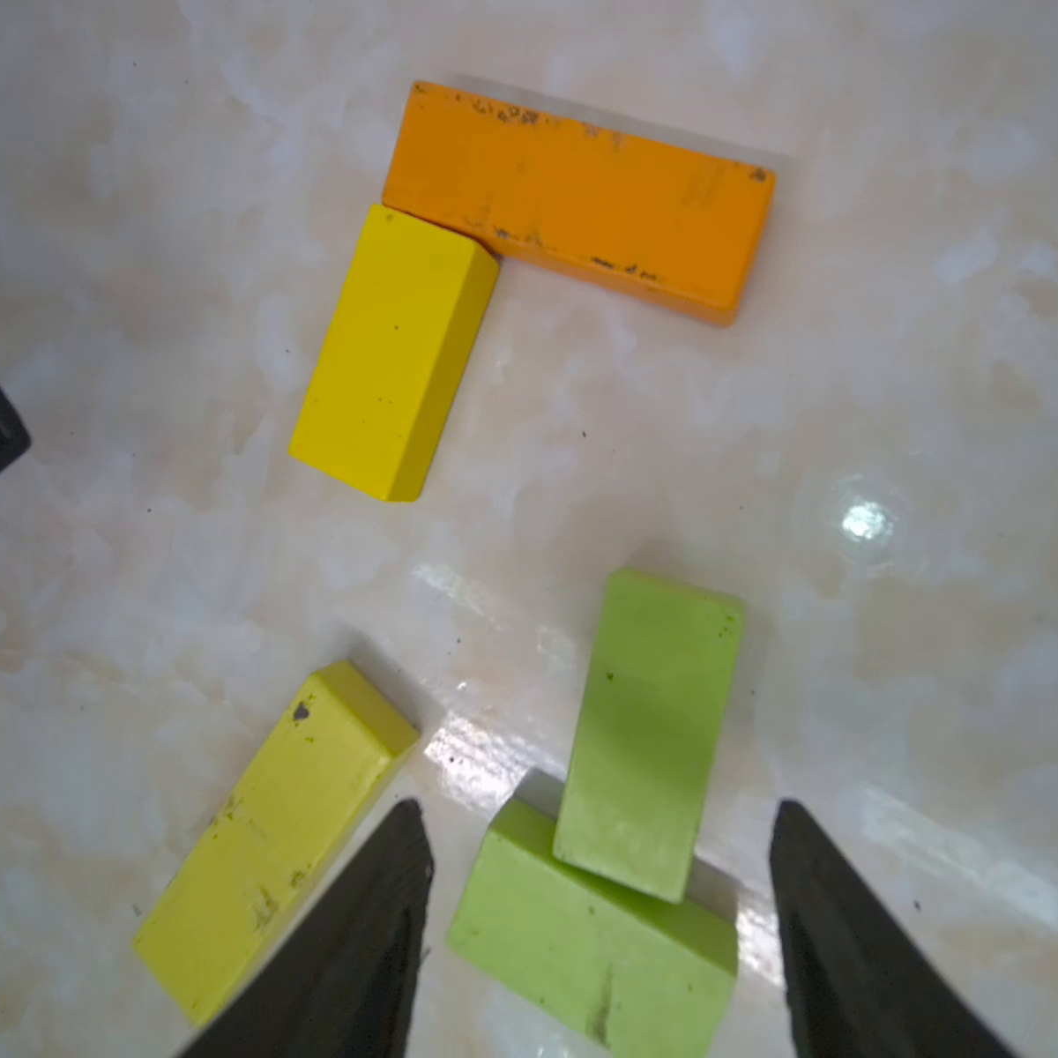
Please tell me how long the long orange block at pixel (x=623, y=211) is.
Around 87 mm, longest side.
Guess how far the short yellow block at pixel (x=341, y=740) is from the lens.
That's 142 mm.
